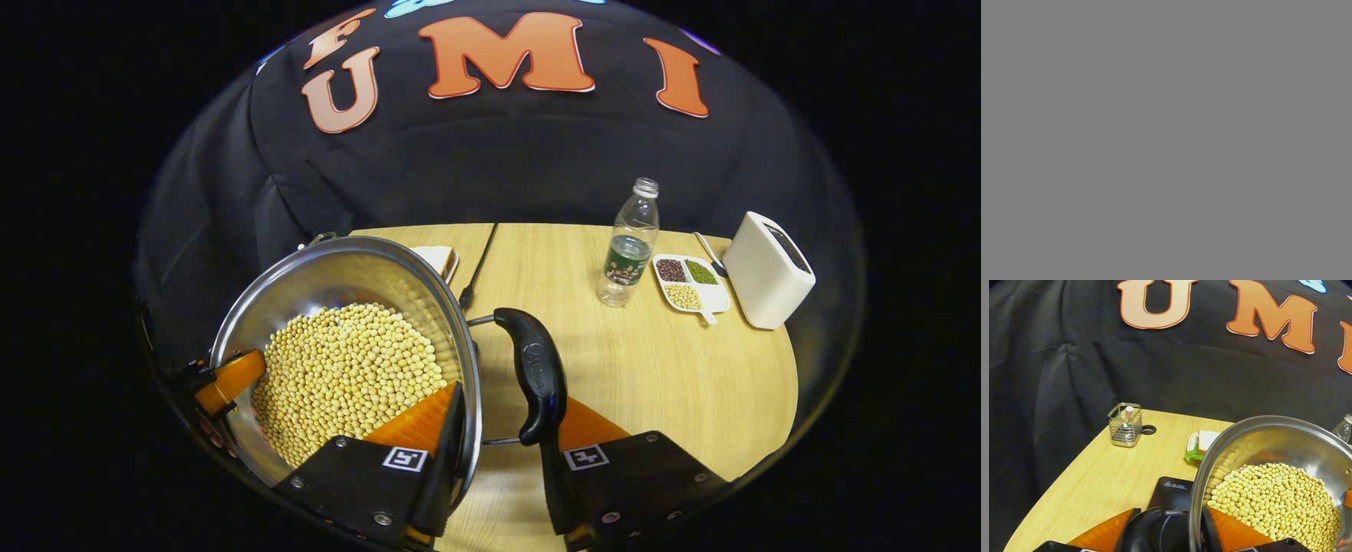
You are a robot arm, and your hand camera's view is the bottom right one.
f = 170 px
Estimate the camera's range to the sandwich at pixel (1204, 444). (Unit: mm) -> Depth: 410mm.
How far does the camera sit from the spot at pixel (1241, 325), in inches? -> It's roughly 16in from the lens.
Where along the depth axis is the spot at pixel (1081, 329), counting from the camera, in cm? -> The spot at pixel (1081, 329) sits about 51cm away.
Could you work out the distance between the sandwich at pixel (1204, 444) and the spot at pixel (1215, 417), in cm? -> I'd say 24cm.
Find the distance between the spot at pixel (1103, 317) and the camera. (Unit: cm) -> About 49cm.
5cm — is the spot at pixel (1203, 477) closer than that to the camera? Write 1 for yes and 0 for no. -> 0
